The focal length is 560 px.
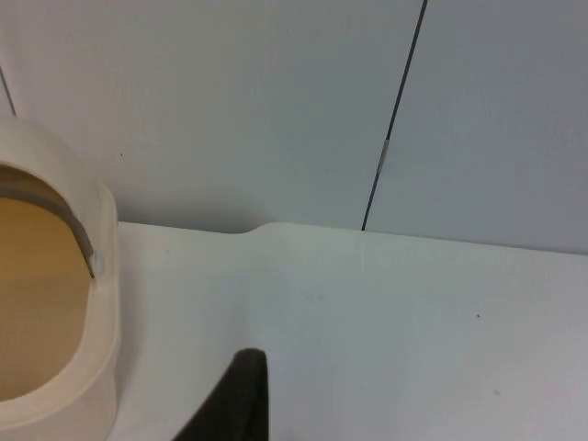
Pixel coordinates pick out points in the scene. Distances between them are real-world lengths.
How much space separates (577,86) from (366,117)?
0.654 ft

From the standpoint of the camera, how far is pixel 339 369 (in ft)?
1.87

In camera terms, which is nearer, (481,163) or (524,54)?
(524,54)

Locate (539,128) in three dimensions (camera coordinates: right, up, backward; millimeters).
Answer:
(250, 110, -574)

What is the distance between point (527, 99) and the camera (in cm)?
54.9

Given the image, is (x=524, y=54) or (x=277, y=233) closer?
(x=524, y=54)

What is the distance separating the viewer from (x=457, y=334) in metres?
0.61

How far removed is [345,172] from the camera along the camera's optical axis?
0.63m

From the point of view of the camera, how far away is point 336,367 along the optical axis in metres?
0.57

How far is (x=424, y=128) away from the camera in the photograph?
0.58 metres

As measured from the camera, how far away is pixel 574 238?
0.70 meters

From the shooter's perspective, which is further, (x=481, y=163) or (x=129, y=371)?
(x=481, y=163)

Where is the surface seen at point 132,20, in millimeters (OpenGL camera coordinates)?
(-145, 196, -513)

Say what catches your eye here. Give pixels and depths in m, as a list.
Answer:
- grey partition wall (231, 110): 0.580 m

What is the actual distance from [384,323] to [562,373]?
0.19m

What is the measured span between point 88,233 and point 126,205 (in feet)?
0.93

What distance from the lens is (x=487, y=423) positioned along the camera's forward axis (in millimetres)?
544

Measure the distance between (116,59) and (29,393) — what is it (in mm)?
322
